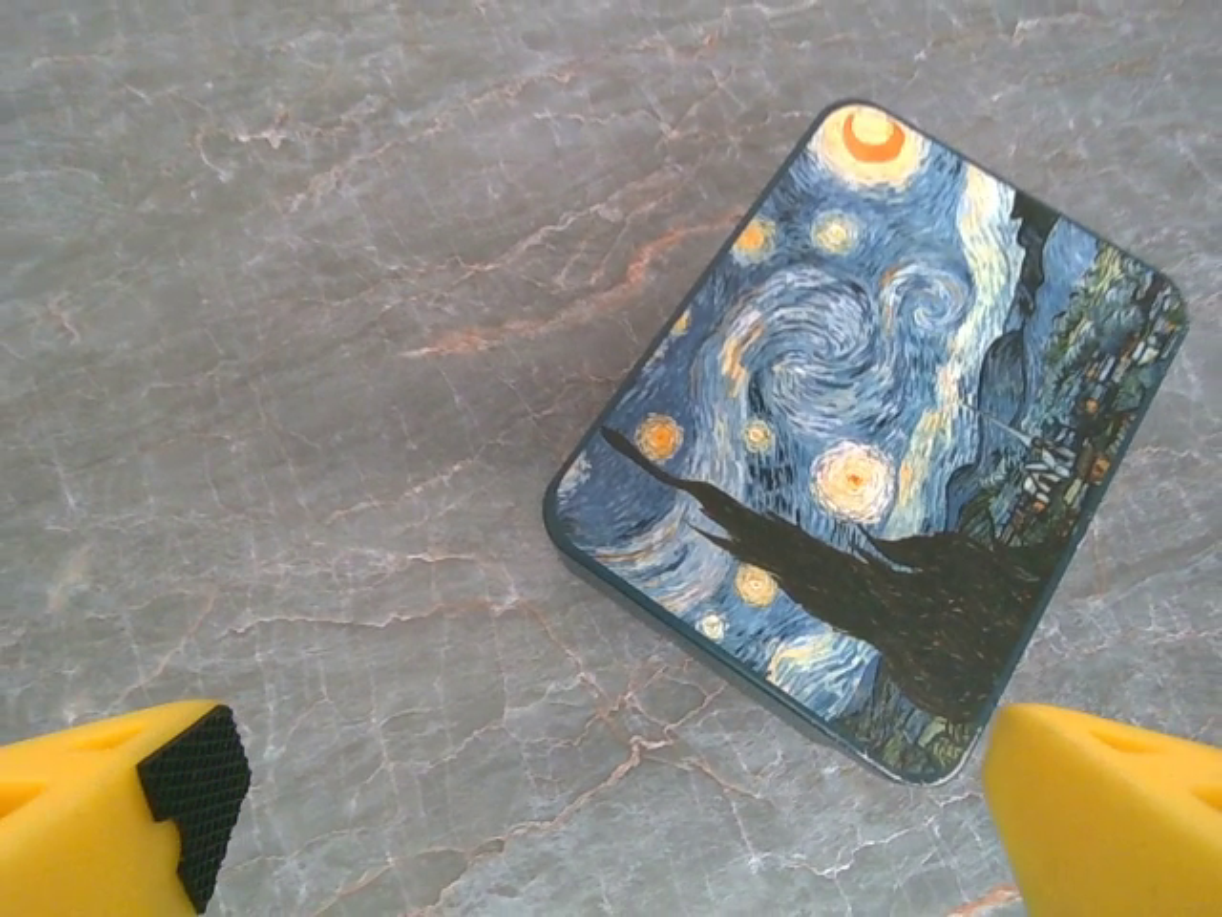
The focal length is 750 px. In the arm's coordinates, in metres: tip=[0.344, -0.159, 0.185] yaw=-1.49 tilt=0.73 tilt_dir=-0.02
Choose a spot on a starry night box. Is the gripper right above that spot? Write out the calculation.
Starry night box: at (846, 472)
Going straight down, the gripper lands at: (575, 696)
Error right in the image ~ 0.073 m
Error up in the image ~ 0.059 m
Image right, in the arm's axes = (cos(yaw), sin(yaw)) = (cos(-1.49), sin(-1.49)) = (0.081, -0.997)
Image up, in the arm's axes = (-sin(yaw), cos(yaw)) = (0.997, 0.081)
Move = error right * image right + error up * image up = 0.073 * (0.081, -0.997) + 0.059 * (0.997, 0.081) = (0.065, -0.068) m
Goal = tip + move = (0.344, -0.159) + (0.065, -0.068) = (0.409, -0.227) m
Distance to move = sqrt(0.065**2 + (-0.068)**2) = 0.094 m
Lined up (within 0.02 m)? 0.094 >= 0.02, so no
